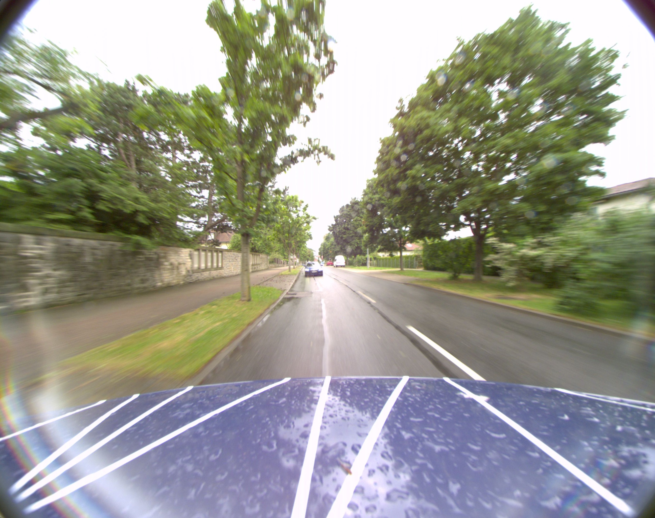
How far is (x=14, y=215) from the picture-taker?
6532 millimetres

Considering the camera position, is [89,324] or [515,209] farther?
[515,209]

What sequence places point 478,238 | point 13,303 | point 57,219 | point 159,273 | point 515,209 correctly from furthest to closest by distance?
1. point 478,238
2. point 159,273
3. point 515,209
4. point 57,219
5. point 13,303

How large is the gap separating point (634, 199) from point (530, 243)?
736 inches

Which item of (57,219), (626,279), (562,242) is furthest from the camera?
(562,242)

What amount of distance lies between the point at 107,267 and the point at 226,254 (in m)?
11.1

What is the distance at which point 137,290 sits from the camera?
8.87 metres

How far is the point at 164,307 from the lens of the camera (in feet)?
23.4

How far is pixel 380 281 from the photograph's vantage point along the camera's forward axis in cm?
1645

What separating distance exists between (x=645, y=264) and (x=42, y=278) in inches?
503

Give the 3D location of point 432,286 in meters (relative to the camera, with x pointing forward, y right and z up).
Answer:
(12.35, 5.56, -1.32)

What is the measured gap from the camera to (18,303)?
533 cm

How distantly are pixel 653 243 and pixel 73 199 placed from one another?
14.1 metres

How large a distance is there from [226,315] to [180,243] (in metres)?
6.09

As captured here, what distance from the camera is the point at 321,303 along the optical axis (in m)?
8.92

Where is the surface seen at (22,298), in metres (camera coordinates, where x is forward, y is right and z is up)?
(5.39, -7.19, -0.86)

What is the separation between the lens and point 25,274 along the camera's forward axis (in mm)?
5491

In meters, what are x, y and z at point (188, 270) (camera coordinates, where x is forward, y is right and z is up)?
(12.64, -7.74, -0.48)

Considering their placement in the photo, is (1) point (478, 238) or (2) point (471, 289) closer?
(2) point (471, 289)

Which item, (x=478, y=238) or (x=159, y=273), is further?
(x=478, y=238)

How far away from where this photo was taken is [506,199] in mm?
8624

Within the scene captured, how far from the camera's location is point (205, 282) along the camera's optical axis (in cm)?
1481

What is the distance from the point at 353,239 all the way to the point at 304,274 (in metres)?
21.5
